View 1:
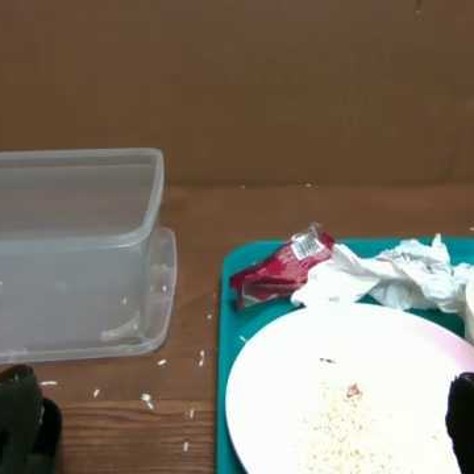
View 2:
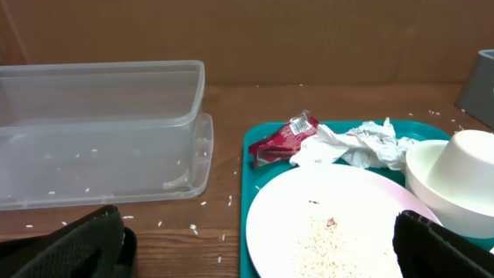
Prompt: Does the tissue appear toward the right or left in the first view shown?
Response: right

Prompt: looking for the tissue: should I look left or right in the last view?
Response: right

